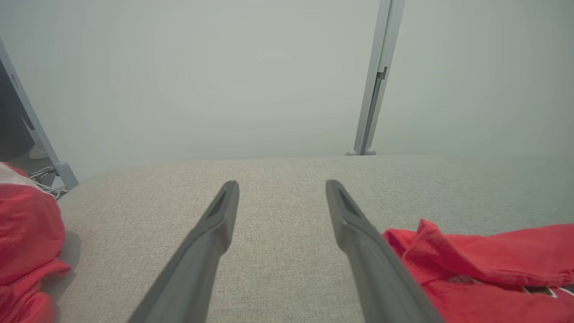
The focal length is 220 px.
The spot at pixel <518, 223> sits 258mm from the camera.
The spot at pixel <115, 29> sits 518mm from the camera.
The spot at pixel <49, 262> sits 185mm from the camera.
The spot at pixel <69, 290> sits 189mm from the camera.
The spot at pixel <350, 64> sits 612mm from the camera.
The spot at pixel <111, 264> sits 214mm from the camera.
